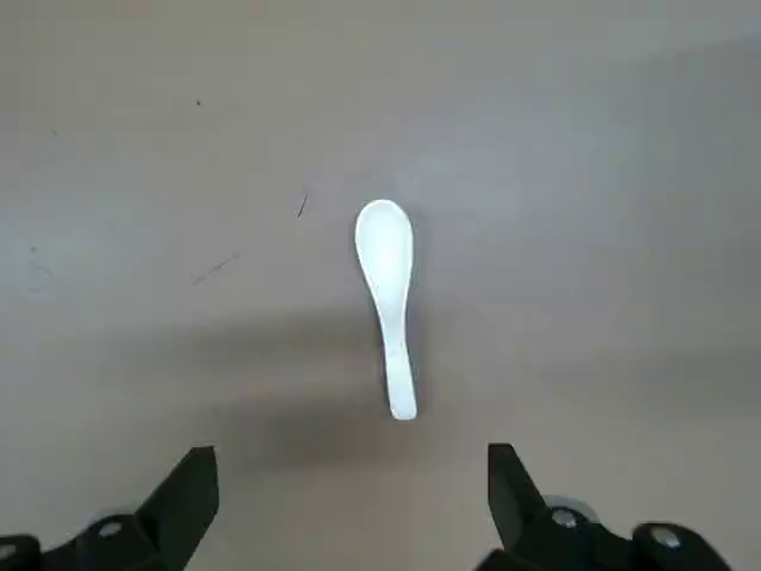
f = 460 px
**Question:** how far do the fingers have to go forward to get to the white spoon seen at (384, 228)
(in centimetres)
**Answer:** 14.7 cm

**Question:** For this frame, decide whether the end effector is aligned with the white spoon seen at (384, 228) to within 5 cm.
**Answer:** No

